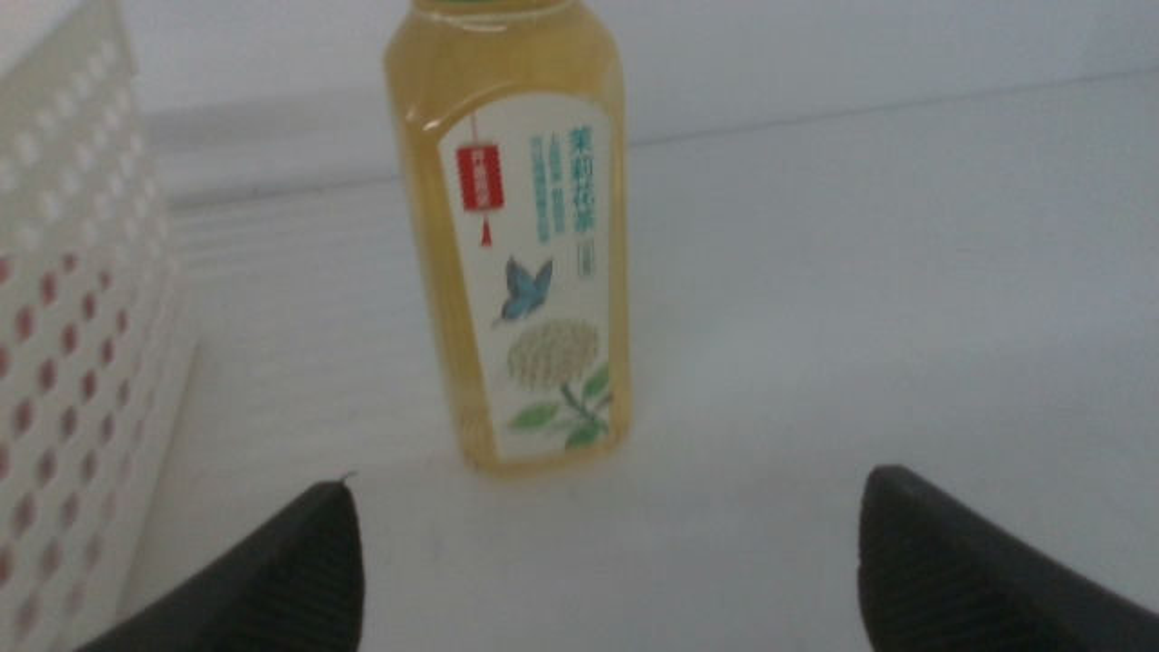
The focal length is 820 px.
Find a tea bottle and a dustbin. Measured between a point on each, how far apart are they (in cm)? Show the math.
Tea bottle: at (526, 254), depth ≈ 21.5 cm
Dustbin: at (73, 272), depth ≈ 24.0 cm
Gap across the image ≈ 13.4 cm
Depth gap = 24.0 − 21.5 = 2.5 cm
Distance = √(gap across the image² + depth gap²) = √(13.4² + 2.5²) = 13.6 cm
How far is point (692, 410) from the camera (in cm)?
29.8
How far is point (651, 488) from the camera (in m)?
0.27
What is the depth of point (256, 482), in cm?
28.2
